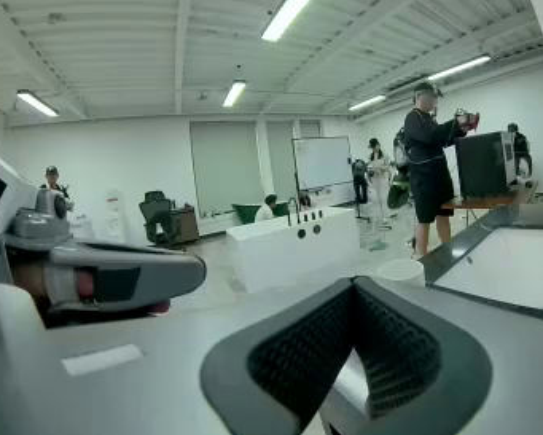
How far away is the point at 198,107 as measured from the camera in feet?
16.590

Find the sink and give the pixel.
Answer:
[529,266]

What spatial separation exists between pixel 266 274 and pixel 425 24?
3899mm

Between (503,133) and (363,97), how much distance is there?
12.880 ft

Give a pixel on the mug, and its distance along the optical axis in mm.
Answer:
(402, 273), 374 mm

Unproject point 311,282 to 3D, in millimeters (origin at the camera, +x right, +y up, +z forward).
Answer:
(409, -724, 2677)

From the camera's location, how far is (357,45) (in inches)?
112.55

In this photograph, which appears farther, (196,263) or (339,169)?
(339,169)

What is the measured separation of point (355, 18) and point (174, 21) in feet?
7.140

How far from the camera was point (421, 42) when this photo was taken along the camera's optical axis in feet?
8.508

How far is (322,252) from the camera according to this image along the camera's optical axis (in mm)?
2921

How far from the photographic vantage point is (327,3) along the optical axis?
6.464 feet

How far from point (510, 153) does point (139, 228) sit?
19.481 ft

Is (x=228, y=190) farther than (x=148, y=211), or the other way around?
(x=228, y=190)

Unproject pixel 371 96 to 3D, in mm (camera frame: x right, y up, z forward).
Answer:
(2028, 2570, 4351)

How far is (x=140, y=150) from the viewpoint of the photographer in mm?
5111

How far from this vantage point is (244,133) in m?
5.655

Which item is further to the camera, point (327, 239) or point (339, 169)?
point (339, 169)

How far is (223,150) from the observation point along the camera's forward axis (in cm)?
559.9
